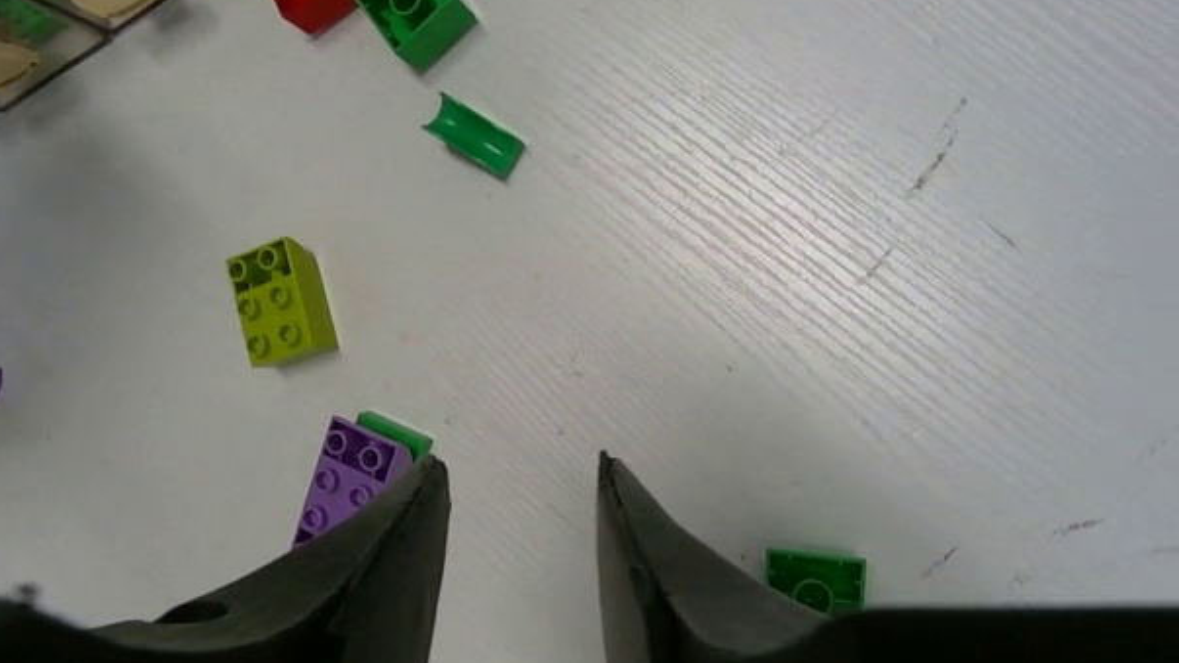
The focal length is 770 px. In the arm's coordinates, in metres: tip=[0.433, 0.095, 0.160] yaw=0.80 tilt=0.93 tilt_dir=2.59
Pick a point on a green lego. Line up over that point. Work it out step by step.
Green lego: at (282, 300)
Spot straight below the gripper: (646, 436)
Gap right in the image ≈ -0.145 m
Gap up in the image ≈ 0.053 m
Image right, in the arm's axes = (cos(yaw), sin(yaw)) = (cos(0.80), sin(0.80)) = (0.697, 0.717)
Image up, in the arm's axes = (-sin(yaw), cos(yaw)) = (-0.717, 0.697)
Move = gap right × image right + gap up × image up = -0.145 × (0.697, 0.717) + 0.053 × (-0.717, 0.697) = (-0.139, -0.067) m
Target = tip + move = (0.433, 0.095) + (-0.139, -0.067) = (0.294, 0.028) m
Distance to move = √((-0.139)² + (-0.067)²) = 0.154 m
Already lined up (within 0.02 m)? 0.154 ≥ 0.02, so no
